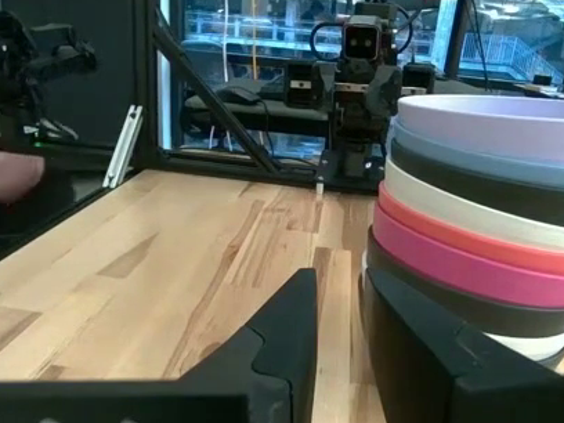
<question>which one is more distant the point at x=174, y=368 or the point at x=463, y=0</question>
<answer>The point at x=463, y=0</answer>
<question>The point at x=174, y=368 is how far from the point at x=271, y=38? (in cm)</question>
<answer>Approximately 361.2 cm</answer>
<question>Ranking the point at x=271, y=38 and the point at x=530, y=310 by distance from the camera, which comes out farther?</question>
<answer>The point at x=271, y=38</answer>
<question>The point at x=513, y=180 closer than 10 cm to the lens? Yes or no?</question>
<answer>No</answer>
